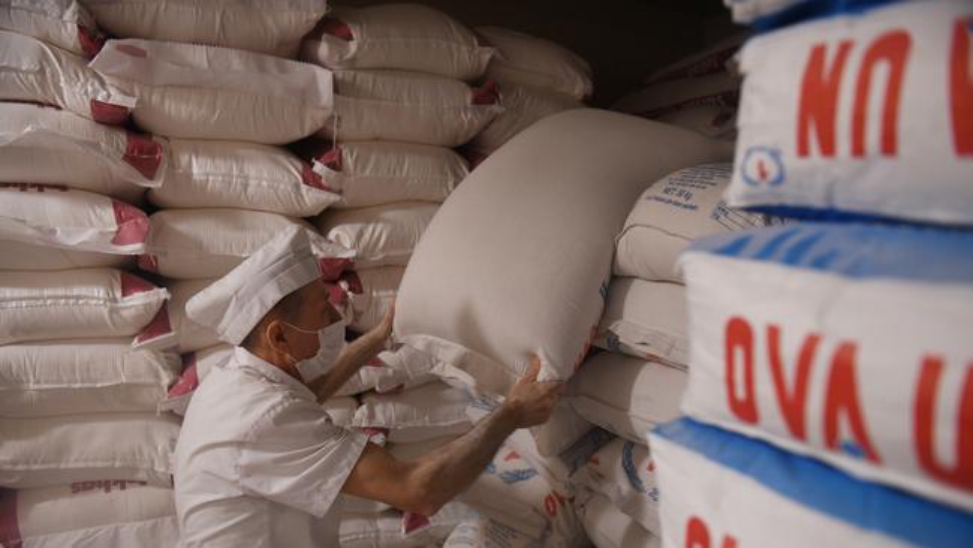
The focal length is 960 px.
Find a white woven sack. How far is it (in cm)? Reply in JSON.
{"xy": [533, 244], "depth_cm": 175.4}
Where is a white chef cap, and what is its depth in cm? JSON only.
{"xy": [270, 285], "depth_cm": 177.0}
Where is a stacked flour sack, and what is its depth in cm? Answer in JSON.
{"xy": [527, 86], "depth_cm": 235.7}
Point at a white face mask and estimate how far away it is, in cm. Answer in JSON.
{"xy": [324, 351], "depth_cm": 184.6}
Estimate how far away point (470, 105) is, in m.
2.199
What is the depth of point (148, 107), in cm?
192.5
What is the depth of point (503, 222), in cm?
179.9
